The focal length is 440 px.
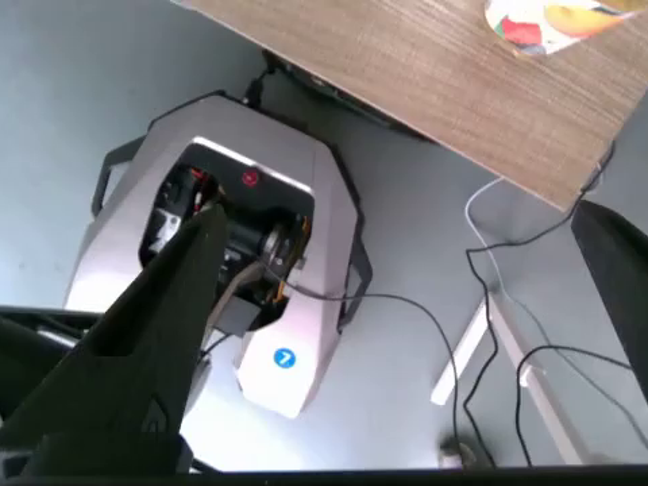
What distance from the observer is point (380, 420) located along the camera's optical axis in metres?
1.235

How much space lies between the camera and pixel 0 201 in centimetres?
119.4

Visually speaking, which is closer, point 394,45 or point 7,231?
point 394,45

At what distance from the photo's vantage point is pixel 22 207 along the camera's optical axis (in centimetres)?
119.0

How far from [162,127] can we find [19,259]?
0.674 metres

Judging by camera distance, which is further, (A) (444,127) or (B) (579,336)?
(B) (579,336)

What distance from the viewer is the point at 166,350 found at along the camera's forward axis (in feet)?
0.286

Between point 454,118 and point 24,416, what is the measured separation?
301 mm

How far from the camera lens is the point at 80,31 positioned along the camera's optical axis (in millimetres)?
1064

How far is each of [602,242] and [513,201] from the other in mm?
1025

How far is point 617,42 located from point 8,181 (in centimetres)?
133.9

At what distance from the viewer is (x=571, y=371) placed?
1.126 metres

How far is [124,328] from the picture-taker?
0.084 meters

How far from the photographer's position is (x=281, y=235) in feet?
2.955

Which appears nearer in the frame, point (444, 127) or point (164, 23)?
point (444, 127)

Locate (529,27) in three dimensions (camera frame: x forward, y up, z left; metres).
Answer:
(0.231, 0.119, -0.113)

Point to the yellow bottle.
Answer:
(554, 20)

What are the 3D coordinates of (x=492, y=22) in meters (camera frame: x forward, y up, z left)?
(0.273, 0.142, -0.109)
